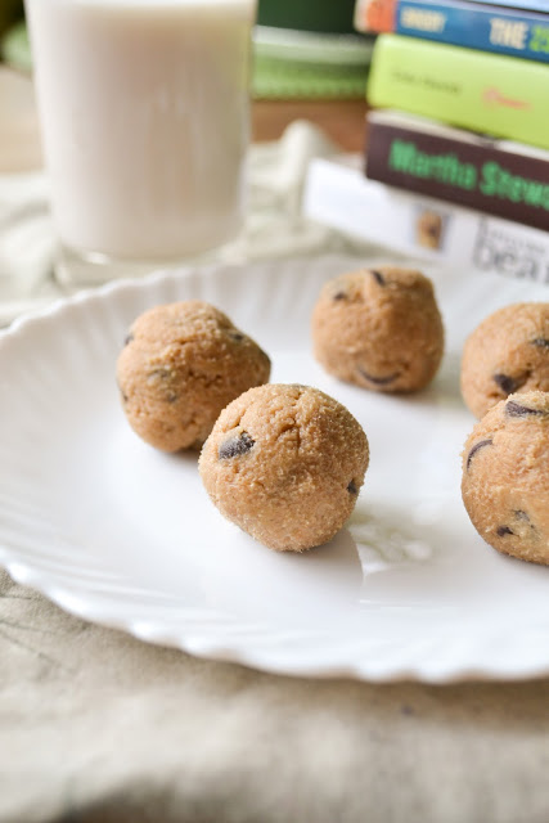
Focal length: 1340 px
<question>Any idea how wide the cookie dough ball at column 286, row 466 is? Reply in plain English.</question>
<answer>About 1.3 inches across.</answer>
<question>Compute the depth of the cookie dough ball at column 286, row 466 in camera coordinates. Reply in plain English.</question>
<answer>Somewhere near 10.7 inches.</answer>
